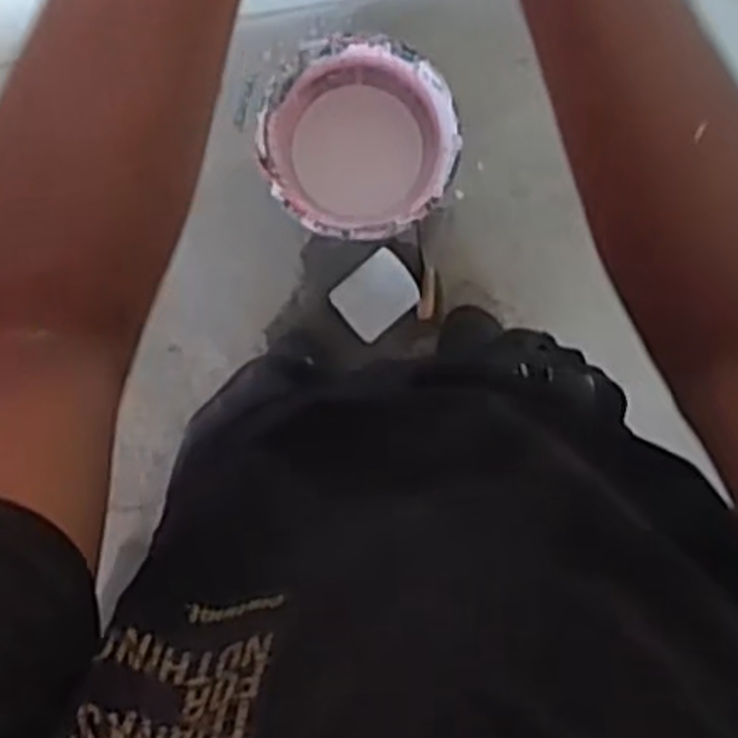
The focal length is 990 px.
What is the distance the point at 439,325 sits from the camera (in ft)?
5.25

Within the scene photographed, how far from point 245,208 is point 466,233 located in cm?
35.5

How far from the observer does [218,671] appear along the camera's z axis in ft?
1.03

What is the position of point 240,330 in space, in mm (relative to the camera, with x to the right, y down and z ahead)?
(-209, -64, 1615)

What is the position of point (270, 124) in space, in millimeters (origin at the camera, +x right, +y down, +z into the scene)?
(-139, -345, 1381)

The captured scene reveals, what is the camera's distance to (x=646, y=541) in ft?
1.24

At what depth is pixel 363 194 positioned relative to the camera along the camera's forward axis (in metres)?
1.54

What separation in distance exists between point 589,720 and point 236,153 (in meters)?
1.36

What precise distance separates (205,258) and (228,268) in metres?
0.04

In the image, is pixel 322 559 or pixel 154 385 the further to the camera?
pixel 154 385

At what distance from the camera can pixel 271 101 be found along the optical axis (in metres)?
1.36

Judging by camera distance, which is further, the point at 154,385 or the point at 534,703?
the point at 154,385

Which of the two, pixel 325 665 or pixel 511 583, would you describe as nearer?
pixel 325 665

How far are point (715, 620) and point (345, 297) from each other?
129.7cm

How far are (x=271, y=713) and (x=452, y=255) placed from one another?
1358 millimetres

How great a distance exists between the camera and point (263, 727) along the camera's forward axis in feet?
0.94

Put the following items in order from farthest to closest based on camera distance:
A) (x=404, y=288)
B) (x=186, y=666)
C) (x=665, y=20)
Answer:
(x=404, y=288), (x=665, y=20), (x=186, y=666)

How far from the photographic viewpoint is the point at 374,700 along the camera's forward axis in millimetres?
289

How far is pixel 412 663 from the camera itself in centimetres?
30.2

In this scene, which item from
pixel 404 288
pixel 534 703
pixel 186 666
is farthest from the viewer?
pixel 404 288

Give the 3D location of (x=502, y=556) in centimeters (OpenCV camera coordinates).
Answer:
(4.8, 6.7, 36.3)

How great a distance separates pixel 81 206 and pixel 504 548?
7.85 inches

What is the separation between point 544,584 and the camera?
343mm
